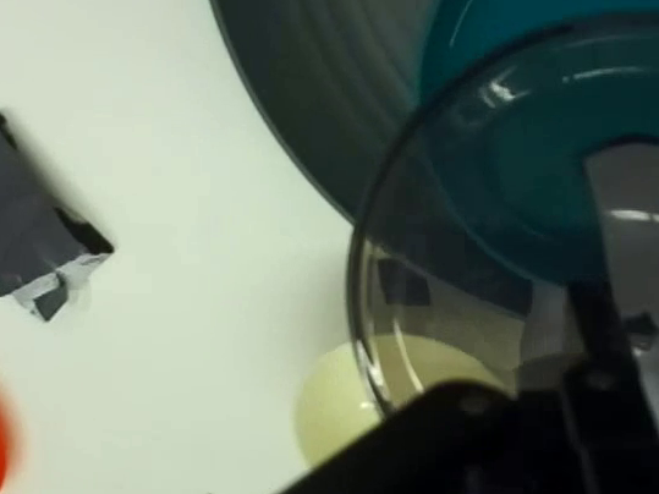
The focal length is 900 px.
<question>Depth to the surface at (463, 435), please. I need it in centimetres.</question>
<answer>around 11.2 cm</answer>
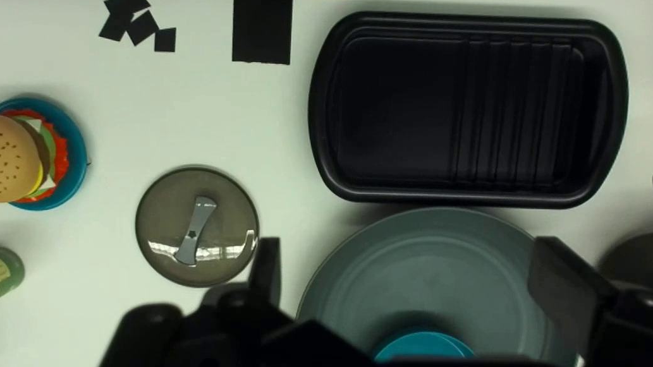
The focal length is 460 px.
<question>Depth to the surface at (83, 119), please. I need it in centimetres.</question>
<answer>around 40.2 cm</answer>
